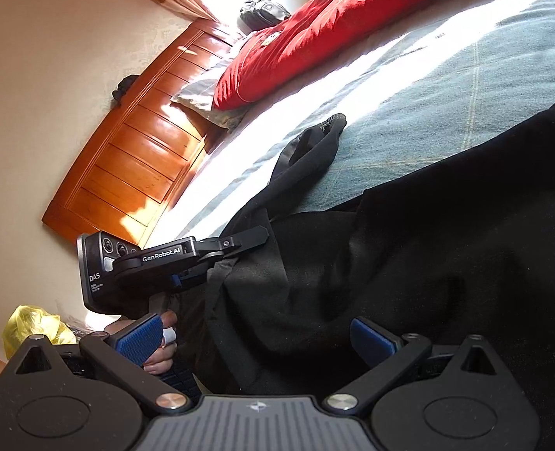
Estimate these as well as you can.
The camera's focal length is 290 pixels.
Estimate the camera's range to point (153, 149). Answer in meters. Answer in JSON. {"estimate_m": 1.280}
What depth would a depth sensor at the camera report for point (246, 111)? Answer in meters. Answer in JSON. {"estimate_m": 1.189}
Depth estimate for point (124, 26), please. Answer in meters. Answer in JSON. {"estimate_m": 1.226}
